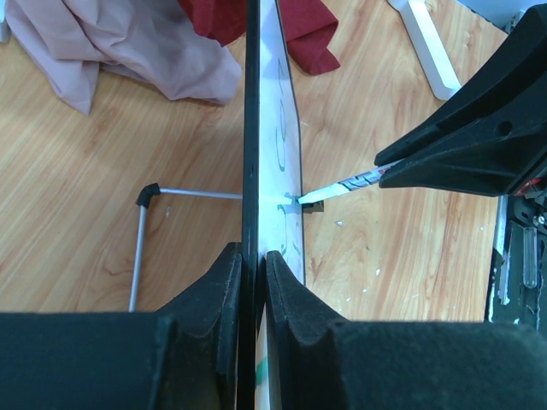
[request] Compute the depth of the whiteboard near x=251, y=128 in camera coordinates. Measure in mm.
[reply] I'd estimate 144 mm.
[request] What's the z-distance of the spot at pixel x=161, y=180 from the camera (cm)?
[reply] 33.4 cm.
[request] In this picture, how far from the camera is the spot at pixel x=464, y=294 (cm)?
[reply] The camera is 41.3 cm from the spot at pixel x=464, y=294.
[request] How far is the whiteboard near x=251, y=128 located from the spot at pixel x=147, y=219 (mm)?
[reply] Approximately 207 mm.
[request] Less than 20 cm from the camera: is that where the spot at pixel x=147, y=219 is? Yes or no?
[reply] No.
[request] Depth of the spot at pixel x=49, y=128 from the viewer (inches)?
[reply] Looks like 12.3 in.
